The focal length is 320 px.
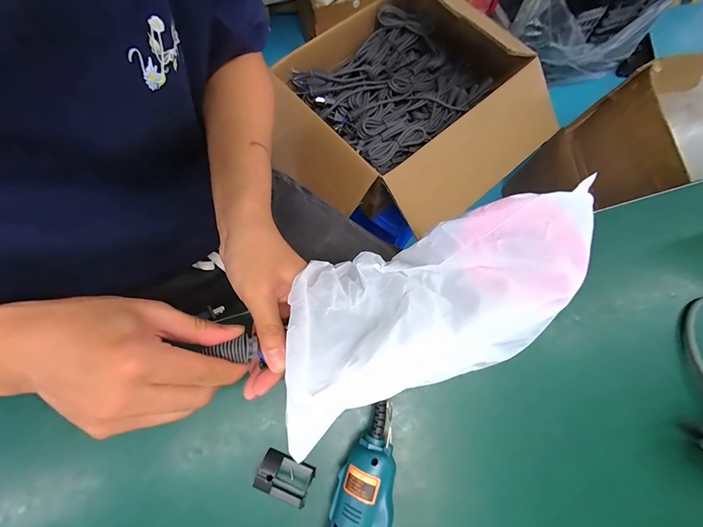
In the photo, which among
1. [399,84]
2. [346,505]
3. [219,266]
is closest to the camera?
[346,505]

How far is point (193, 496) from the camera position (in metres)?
0.272

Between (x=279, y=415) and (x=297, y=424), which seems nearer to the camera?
(x=297, y=424)

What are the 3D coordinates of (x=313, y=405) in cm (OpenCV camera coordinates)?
(-2.1, 7.8, 17.2)

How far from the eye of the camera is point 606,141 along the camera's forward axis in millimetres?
765

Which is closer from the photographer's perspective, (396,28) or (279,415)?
(279,415)

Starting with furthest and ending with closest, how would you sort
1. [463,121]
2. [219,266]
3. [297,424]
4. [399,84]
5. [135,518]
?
[463,121] > [399,84] > [219,266] > [135,518] > [297,424]

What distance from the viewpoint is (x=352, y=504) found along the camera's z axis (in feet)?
0.760

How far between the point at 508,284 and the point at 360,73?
29.35 inches

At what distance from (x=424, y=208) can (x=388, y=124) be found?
56.7 centimetres

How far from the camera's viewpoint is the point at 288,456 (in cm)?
26.7

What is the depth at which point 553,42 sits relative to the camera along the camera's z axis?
109.6cm

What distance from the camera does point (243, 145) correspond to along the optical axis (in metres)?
0.299

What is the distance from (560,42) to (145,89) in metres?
1.328

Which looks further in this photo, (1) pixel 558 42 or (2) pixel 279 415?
(1) pixel 558 42

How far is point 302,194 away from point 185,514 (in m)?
0.440

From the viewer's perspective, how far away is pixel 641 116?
64.6 cm

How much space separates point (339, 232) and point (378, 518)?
0.404m

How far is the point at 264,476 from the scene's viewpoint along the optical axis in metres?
0.251

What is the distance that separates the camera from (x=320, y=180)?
687mm

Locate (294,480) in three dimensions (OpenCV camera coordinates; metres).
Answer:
(-0.048, 0.181, 0.264)

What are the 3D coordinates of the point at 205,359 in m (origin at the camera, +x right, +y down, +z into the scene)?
(-0.098, 0.064, 0.211)

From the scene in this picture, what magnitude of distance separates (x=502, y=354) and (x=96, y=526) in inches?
13.89
